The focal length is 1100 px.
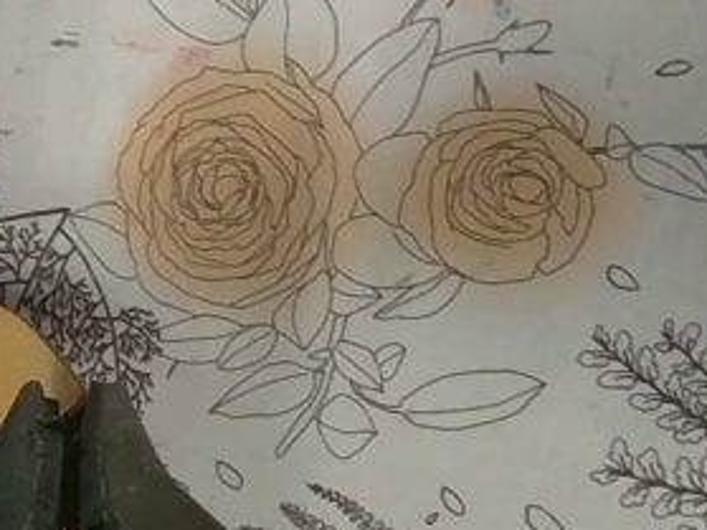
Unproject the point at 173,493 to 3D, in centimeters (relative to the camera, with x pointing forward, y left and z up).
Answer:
(10.2, 1.7, -2.1)

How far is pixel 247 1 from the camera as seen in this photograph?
17.8cm

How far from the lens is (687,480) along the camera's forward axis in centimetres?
16.6

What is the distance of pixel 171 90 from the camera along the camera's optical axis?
0.180 meters

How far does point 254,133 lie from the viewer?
177 mm

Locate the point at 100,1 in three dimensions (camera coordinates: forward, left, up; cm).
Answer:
(18.2, 4.3, 4.5)

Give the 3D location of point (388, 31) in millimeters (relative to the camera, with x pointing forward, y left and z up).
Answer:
(174, -5, 35)

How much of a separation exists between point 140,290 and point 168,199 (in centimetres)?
1.6

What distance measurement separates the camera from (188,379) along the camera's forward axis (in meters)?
0.179

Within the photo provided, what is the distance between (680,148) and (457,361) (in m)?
0.042

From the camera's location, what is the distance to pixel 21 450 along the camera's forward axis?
110 mm

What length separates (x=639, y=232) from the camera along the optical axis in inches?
6.58

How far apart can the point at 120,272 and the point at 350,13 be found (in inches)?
2.18

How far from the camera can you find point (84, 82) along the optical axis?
183 mm

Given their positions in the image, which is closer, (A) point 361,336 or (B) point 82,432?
(B) point 82,432

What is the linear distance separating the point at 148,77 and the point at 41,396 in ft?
0.225

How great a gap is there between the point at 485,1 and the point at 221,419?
7.5cm

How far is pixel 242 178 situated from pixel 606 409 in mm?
64

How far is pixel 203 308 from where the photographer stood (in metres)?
0.178
